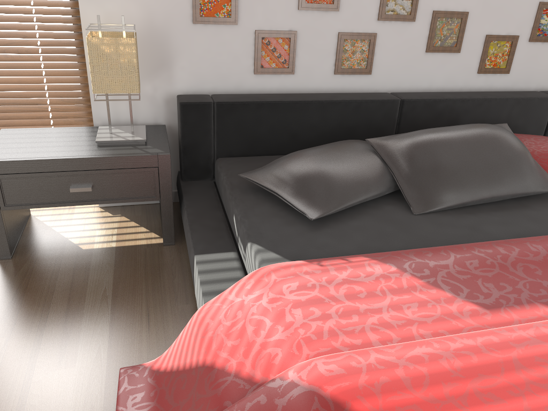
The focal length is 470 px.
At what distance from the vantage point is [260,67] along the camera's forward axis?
2262 mm

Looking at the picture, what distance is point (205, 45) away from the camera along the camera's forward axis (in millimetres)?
2166

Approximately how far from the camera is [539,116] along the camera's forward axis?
2.58 meters

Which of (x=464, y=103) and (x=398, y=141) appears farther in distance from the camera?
(x=464, y=103)

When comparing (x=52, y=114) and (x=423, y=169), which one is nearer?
(x=423, y=169)

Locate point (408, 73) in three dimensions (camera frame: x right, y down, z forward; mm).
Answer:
(699, -691, 2476)

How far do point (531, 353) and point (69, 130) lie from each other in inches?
75.7

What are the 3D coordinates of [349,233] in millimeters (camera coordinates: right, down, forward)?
(259, 96, 1621)

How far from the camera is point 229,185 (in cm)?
193

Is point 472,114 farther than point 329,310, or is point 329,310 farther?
point 472,114

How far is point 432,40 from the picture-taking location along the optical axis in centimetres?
242

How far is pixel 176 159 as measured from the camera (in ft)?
7.79

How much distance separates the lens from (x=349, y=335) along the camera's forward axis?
3.69 ft

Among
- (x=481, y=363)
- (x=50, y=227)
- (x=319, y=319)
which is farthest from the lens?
(x=50, y=227)

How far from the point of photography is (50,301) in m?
1.70

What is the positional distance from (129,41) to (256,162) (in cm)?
73

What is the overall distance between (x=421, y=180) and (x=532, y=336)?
82 cm

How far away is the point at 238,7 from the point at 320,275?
138 cm

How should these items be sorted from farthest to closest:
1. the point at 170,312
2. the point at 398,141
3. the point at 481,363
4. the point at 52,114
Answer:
the point at 52,114
the point at 398,141
the point at 170,312
the point at 481,363

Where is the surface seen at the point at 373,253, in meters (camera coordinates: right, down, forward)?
(0.31, 0.15, 1.47)

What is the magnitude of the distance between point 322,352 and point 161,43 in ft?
5.27

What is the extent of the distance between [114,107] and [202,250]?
914 mm

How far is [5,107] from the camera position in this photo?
2.34m
